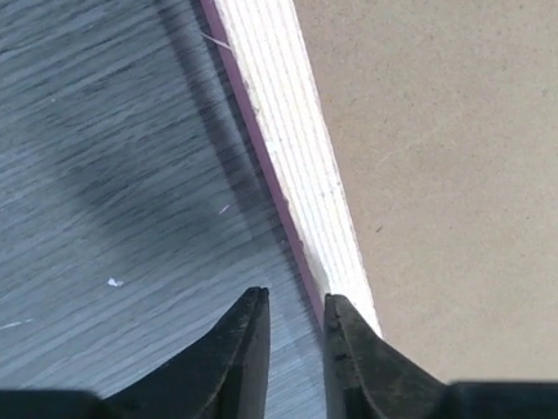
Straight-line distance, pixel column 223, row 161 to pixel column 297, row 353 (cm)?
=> 7.8 centimeters
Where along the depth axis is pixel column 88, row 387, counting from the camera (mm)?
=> 168 millimeters
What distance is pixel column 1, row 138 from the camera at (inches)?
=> 5.0 inches
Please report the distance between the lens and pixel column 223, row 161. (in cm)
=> 14.7 centimeters
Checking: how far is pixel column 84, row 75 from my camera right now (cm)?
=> 12.6 centimeters
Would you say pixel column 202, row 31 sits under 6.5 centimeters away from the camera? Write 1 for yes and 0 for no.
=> 0
